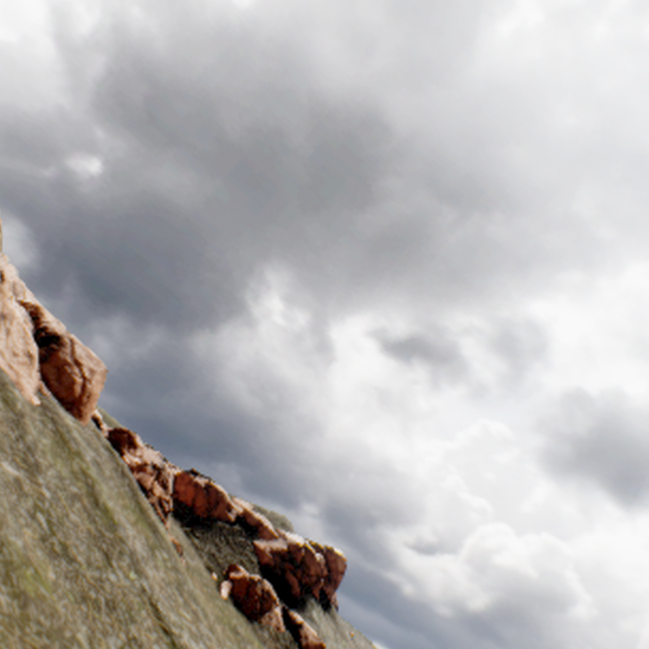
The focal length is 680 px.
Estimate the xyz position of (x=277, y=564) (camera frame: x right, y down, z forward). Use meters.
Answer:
(-5.96, 27.84, 80.85)

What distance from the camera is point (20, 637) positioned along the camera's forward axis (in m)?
29.7

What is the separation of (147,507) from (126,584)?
16.2 m

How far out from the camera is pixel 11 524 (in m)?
34.8

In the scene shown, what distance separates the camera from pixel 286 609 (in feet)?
250

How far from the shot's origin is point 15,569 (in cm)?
3266

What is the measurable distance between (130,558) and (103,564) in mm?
4689

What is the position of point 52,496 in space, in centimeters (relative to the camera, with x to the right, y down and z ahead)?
(-1776, 1096, 4340)

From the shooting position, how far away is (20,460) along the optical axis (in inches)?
1670

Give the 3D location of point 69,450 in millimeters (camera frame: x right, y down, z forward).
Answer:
(-19908, 9502, 51758)

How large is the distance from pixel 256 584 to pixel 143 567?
26988 millimetres

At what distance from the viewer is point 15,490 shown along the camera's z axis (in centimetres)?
3936

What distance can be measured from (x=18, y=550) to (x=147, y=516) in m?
25.4

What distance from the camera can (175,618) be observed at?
48109mm

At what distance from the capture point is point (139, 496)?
60.3 meters

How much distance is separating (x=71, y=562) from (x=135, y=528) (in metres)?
13.9

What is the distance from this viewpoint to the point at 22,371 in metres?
53.3
